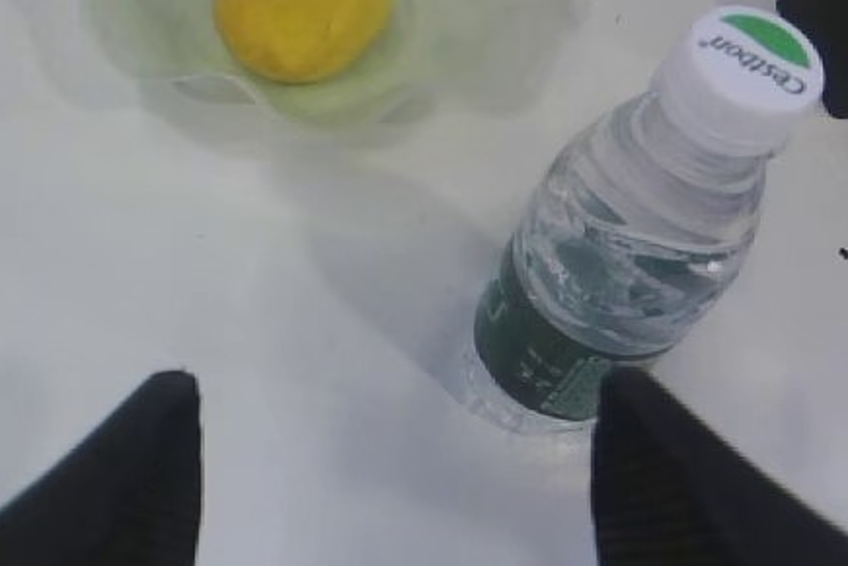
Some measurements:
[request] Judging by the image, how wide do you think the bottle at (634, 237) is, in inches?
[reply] 2
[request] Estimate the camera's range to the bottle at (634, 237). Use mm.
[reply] 242
